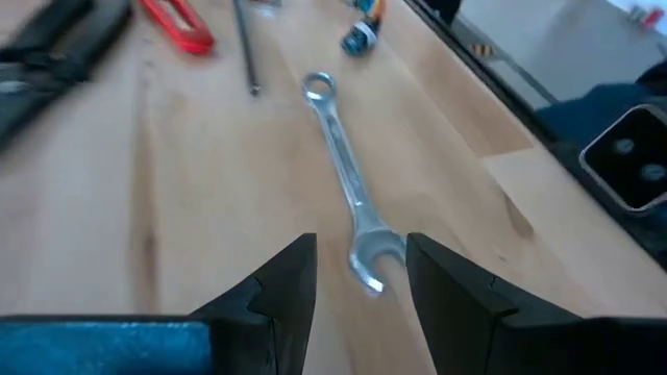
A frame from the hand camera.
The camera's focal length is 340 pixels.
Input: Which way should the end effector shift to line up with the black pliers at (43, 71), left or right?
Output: left
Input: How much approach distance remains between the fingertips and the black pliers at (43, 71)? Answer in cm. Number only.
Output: 9.9
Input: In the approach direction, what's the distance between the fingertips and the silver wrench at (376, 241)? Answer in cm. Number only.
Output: 4.2
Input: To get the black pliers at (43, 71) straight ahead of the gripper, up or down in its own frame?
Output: up
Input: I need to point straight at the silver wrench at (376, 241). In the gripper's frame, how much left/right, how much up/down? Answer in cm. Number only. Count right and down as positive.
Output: [0.9, 2.0]
